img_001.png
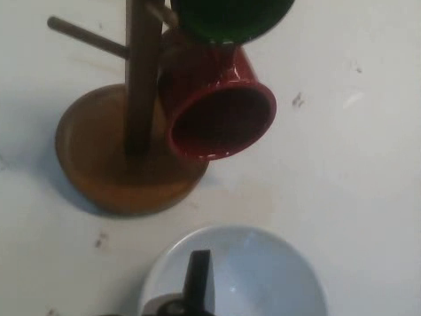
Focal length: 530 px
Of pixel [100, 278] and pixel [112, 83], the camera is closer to pixel [100, 278].
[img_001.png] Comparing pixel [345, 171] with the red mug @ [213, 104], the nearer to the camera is the red mug @ [213, 104].
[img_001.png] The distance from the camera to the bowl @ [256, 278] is 436 mm.
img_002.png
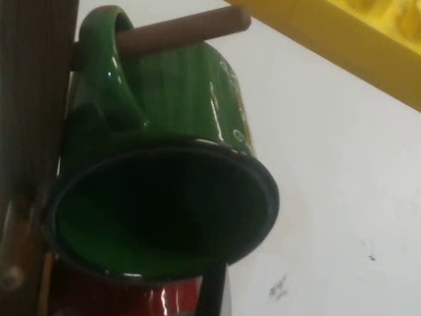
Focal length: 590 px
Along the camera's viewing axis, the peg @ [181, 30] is 201 mm out.
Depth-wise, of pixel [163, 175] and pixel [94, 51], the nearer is pixel [94, 51].
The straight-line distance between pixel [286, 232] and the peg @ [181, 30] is 348 mm.
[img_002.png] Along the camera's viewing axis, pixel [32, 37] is 191 mm out.
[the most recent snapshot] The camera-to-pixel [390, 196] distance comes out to 583 mm.
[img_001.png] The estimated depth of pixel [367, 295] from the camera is 484 mm.
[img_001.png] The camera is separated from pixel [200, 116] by 480 mm.
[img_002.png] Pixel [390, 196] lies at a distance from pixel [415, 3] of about 464 mm.
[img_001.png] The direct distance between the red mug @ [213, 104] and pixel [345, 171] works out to 174 mm.
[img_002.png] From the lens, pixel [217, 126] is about 219 mm away.
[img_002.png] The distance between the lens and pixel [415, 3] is 924 mm.
